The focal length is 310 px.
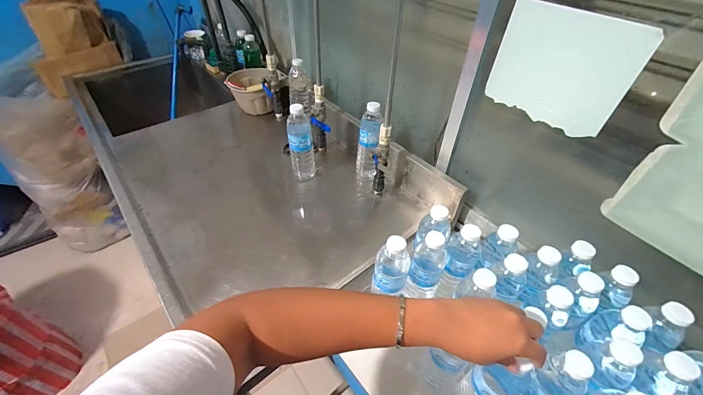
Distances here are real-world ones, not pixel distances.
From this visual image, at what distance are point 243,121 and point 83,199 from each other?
89.9cm

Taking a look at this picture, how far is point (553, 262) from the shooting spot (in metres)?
0.492

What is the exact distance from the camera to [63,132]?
135.8 cm

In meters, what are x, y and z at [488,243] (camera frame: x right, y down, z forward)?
(0.245, 0.082, 0.561)

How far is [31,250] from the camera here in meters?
1.755

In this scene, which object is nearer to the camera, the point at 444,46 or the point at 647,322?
the point at 647,322

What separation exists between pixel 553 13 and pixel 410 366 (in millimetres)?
611

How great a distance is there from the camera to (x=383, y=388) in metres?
0.532

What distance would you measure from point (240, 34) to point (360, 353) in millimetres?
1104

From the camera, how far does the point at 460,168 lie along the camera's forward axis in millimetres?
730

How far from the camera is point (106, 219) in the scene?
169.9cm

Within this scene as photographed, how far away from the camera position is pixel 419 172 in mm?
773

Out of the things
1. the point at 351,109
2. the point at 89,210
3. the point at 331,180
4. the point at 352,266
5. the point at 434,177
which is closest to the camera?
the point at 352,266

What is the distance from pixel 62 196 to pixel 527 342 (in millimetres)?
1922

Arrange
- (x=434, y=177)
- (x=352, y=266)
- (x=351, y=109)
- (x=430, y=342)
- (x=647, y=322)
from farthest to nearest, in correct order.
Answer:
(x=351, y=109), (x=434, y=177), (x=352, y=266), (x=647, y=322), (x=430, y=342)

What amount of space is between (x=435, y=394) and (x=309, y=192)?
0.562 m

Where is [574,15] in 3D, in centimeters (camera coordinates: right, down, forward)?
(32.3, -26.4, 45.4)

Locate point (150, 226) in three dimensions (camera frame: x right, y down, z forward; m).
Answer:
(-0.474, 0.068, 0.739)

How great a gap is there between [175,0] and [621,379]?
71.87 inches

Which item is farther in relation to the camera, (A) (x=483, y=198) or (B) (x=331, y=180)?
(B) (x=331, y=180)

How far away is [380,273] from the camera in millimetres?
546

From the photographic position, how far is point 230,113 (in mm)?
1414

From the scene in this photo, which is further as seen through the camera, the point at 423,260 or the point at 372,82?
the point at 372,82
